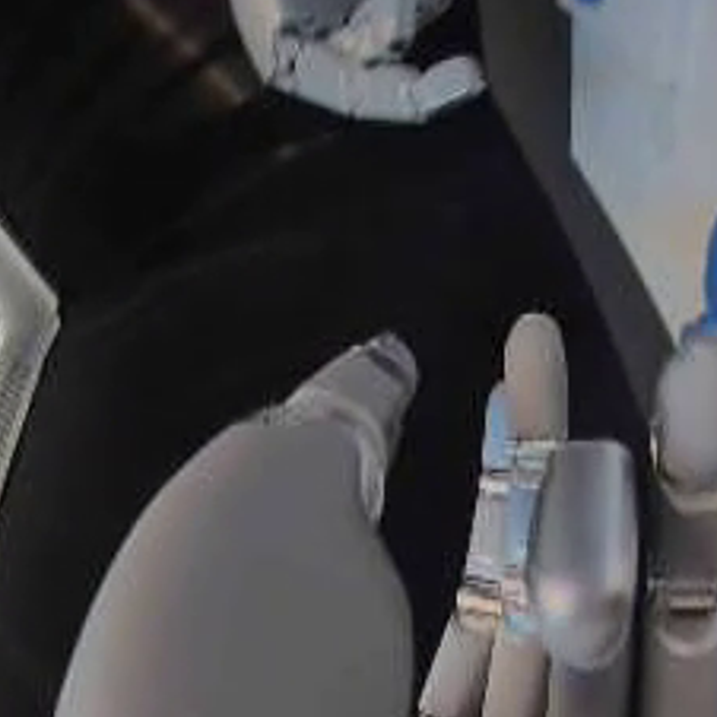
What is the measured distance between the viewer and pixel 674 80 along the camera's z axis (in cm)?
18.3

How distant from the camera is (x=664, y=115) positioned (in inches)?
7.99

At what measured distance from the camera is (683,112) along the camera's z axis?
0.599ft

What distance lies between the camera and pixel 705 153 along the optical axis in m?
0.17

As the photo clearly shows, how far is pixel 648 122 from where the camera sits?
223mm
